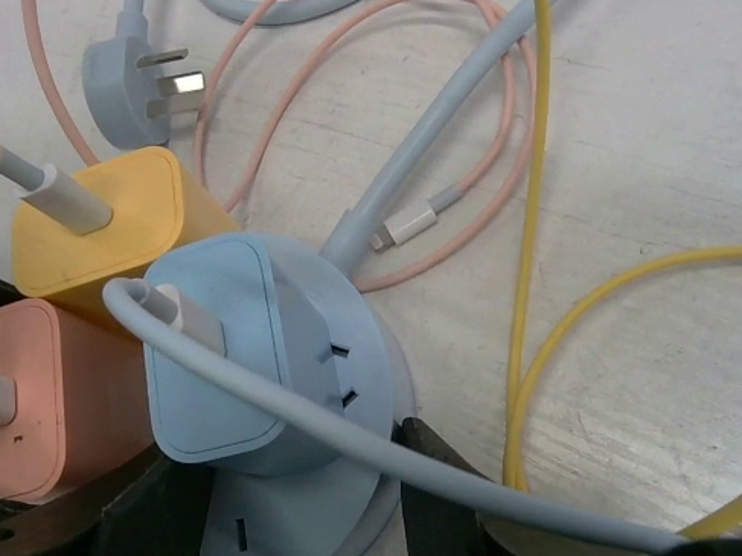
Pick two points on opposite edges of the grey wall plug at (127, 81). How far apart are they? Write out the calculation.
Physical size ~ 3.3 cm
Endpoints: (90, 110), (168, 52)
Size in pixels = sqrt((168 - 90)**2 + (110 - 52)**2) = 97 px
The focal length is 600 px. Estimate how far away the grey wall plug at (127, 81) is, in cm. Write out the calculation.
Depth = focal length * physical size / size in pixels = 600 * 3.3 / 97 = 20.4 cm
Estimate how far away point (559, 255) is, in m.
0.161
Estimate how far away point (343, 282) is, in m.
0.145
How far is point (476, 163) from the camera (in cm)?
17.6
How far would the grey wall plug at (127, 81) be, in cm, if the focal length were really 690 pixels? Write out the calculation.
Depth = focal length * physical size / size in pixels = 690 * 3.3 / 97 = 23.5 cm
